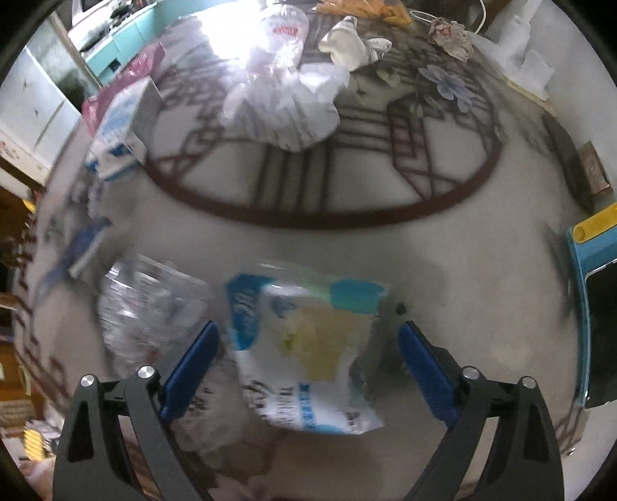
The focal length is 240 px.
| depth to point <410, 244> | 0.138 metres |
| distant one of point <256, 150>, point <225, 68> | point <225, 68> |
| camera-to-point <281, 342> distance | 0.102 metres |
| real distance point <410, 244> to point <256, 150> | 0.126 metres |
| farther from viewpoint point <320, 425> vs point <303, 105> | point <303, 105> |
| point <442, 313> depth from viewpoint | 0.127 metres |
